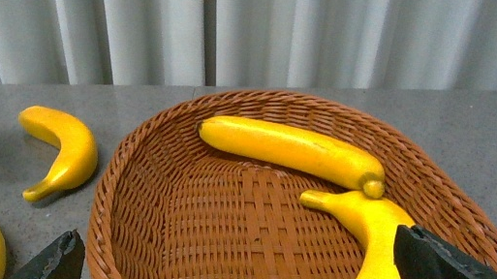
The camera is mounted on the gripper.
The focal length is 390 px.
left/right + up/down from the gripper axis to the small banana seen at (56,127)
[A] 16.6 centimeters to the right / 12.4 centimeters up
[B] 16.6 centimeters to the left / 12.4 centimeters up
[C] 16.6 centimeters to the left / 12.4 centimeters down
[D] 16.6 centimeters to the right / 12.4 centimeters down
[C]
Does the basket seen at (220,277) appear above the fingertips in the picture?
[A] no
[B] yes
[A]
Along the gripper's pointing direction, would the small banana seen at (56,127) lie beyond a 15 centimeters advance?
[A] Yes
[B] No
[A]
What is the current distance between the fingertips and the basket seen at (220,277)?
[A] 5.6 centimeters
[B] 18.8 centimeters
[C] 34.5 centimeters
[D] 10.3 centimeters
[B]
